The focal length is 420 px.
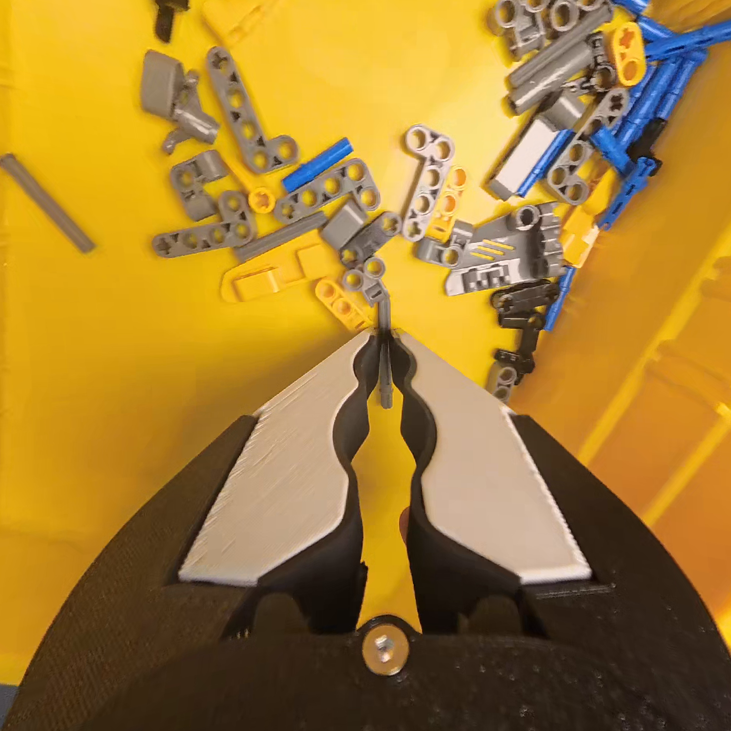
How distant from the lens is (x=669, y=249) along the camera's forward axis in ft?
0.373

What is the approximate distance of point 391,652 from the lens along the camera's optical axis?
0.051 meters

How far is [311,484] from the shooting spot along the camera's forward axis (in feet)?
0.258

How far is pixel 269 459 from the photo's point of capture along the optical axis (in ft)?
0.278

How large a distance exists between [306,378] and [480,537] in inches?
2.31

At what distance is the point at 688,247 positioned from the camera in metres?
0.108

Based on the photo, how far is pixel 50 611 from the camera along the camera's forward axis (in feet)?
0.559

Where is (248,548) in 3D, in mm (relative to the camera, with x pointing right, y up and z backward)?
(-19, -29, -68)

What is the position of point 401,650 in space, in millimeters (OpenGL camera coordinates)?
(4, -35, -51)

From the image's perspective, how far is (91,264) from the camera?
0.146 metres

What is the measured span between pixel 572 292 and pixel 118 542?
149mm

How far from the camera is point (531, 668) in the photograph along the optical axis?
0.048 metres

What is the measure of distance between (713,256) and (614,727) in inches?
4.16

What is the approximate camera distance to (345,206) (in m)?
0.132

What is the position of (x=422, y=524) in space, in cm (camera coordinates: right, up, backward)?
(1.0, -2.7, -7.0)

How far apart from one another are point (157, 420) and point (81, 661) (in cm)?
12.5

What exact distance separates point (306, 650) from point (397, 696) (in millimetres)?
12

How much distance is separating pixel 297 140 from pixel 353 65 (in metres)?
0.027
